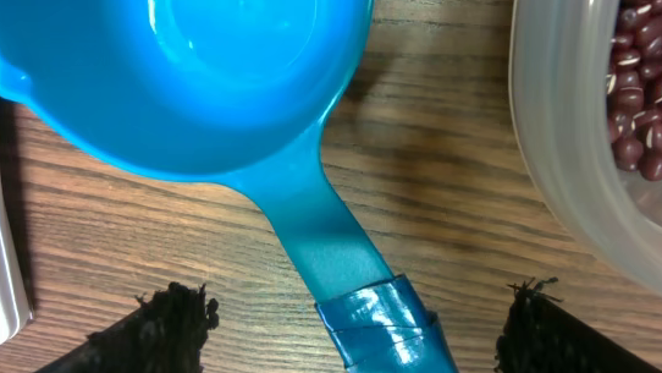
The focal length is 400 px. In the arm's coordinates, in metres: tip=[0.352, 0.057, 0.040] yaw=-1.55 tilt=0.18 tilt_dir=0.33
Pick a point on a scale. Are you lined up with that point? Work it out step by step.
Scale: pixel (0, 302)
Spot straight below the gripper: (358, 311)
Offset right in the image ≈ -0.134 m
Offset up in the image ≈ -0.027 m (as if seen from straight overhead; perspective puts the point's pixel above the landing spot)
Image right, in the arm's axes = (cos(yaw), sin(yaw)) = (cos(-1.55), sin(-1.55)) = (0.021, -1.000)
Image up, in the arm's axes = (-sin(yaw), cos(yaw)) = (1.000, 0.021)
Move = offset right × image right + offset up × image up = -0.134 × (0.021, -1.000) + (-0.027) × (1.000, 0.021) = (-0.030, 0.133) m
Goal = tip + move = (0.352, 0.057) + (-0.030, 0.133) = (0.322, 0.190) m
Distance to move = √((-0.030)² + 0.133²) = 0.136 m
Lined up (within 0.02 m)? 0.136 ≥ 0.02, so no
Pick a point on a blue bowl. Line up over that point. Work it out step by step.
Blue bowl: pixel (176, 50)
Spot straight below the gripper: (358, 311)
Offset right in the image ≈ -0.060 m
Offset up in the image ≈ 0.060 m
Image right, in the arm's axes = (cos(yaw), sin(yaw)) = (cos(-1.55), sin(-1.55)) = (0.021, -1.000)
Image up, in the arm's axes = (-sin(yaw), cos(yaw)) = (1.000, 0.021)
Move = offset right × image right + offset up × image up = -0.060 × (0.021, -1.000) + 0.060 × (1.000, 0.021) = (0.059, 0.061) m
Goal = tip + move = (0.352, 0.057) + (0.059, 0.061) = (0.411, 0.118) m
Distance to move = √(0.059² + 0.061²) = 0.085 m
Lined up to begin with (within 0.02 m)? 0.085 ≥ 0.02, so no
